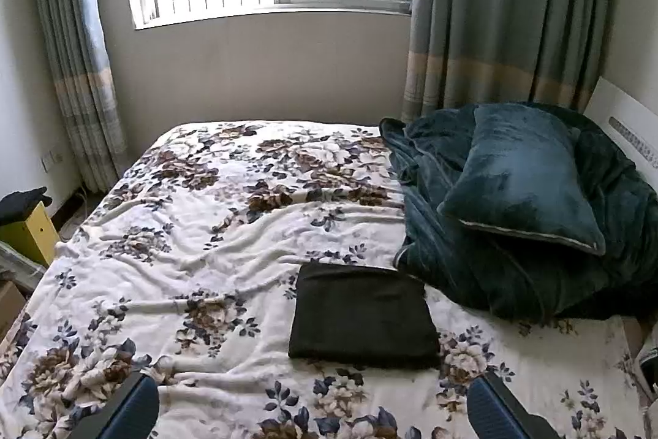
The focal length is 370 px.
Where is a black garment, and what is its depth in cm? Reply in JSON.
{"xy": [363, 317], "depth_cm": 78.2}
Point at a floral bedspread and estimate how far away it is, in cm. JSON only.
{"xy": [247, 229], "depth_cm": 101.1}
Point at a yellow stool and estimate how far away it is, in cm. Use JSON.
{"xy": [29, 225], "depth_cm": 132.6}
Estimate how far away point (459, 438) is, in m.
0.609
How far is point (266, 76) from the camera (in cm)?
158.0
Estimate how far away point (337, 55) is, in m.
1.474
